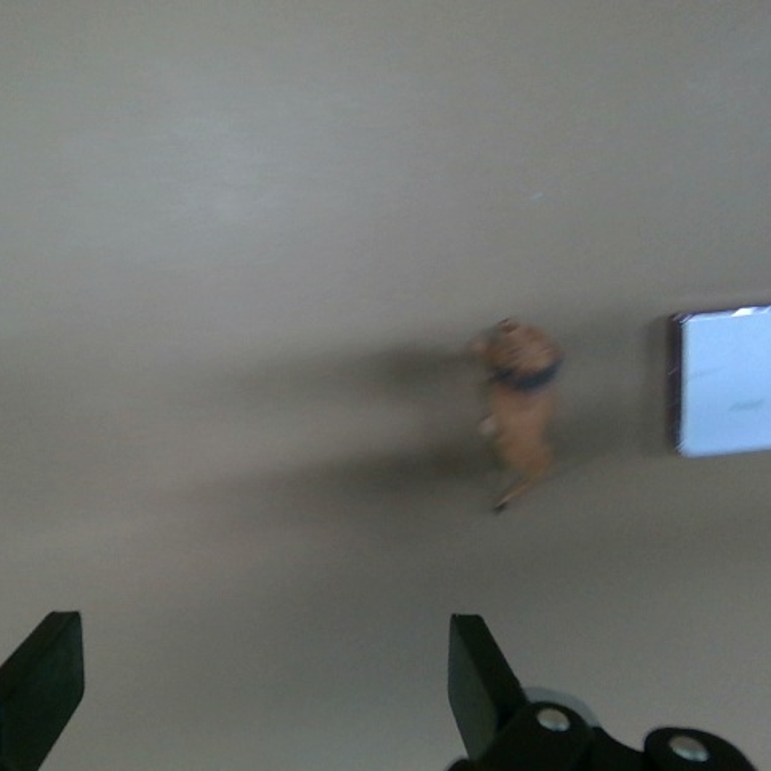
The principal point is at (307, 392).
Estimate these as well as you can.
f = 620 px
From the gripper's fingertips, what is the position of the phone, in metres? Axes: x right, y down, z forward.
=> [0.269, -0.071, 0.205]
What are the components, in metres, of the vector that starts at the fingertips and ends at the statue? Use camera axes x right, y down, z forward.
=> [0.124, -0.053, 0.173]
